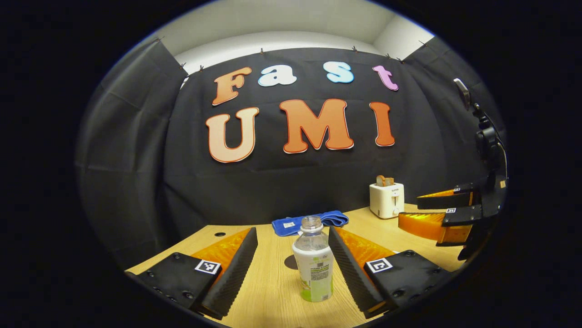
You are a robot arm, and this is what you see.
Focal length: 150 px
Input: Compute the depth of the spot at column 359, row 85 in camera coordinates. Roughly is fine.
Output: Somewhere near 70 centimeters.
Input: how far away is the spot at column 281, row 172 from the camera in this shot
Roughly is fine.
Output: 66 centimeters, roughly.
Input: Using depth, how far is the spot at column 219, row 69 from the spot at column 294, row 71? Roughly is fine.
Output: 64 centimeters or so.
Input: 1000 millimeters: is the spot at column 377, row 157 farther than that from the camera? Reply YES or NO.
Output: NO
